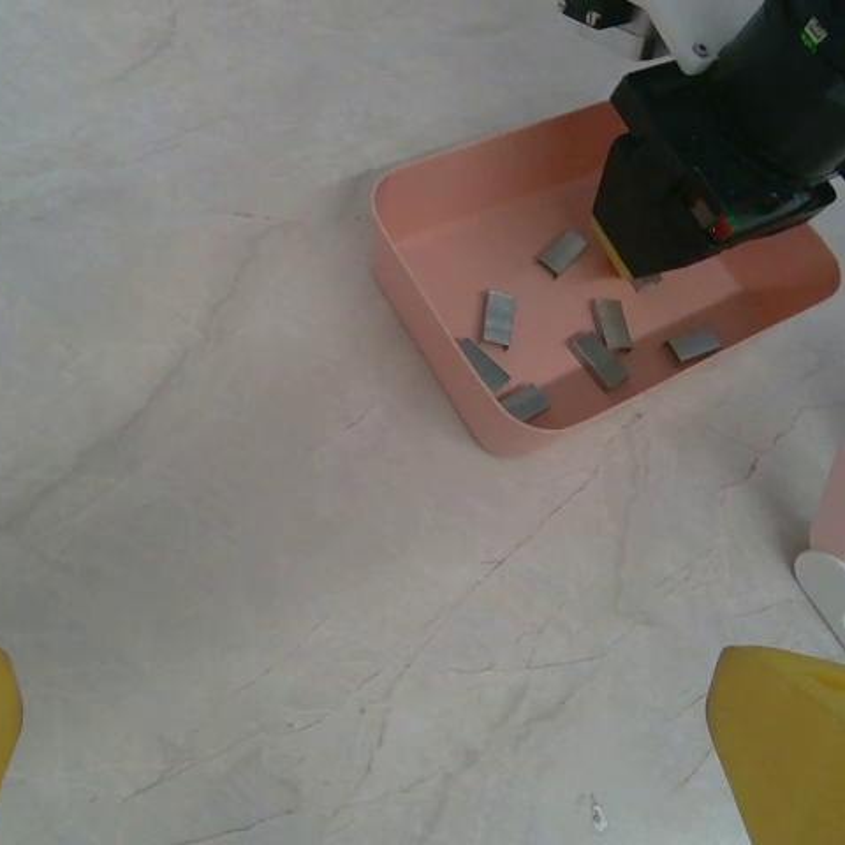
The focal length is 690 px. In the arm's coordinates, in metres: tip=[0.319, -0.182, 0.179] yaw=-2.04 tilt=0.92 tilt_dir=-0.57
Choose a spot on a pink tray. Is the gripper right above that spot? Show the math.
Pink tray: pixel (467, 215)
Where the gripper would land: (298, 736)
Gap right in the image ≈ 0.073 m
Gap up in the image ≈ 0.228 m
Image right, in the arm's axes = (cos(yaw), sin(yaw)) = (cos(-2.04), sin(-2.04)) = (-0.452, -0.892)
Image up, in the arm's axes = (-sin(yaw), cos(yaw)) = (0.892, -0.452)
Move = gap right × image right + gap up × image up = 0.073 × (-0.452, -0.892) + 0.228 × (0.892, -0.452) = (0.170, -0.168) m
New position = tip + move = (0.319, -0.182) + (0.170, -0.168) = (0.489, -0.350) m
Distance to move = √(0.170² + (-0.168)²) = 0.239 m
Lined up (within 0.02 m)? 0.239 ≥ 0.02, so no
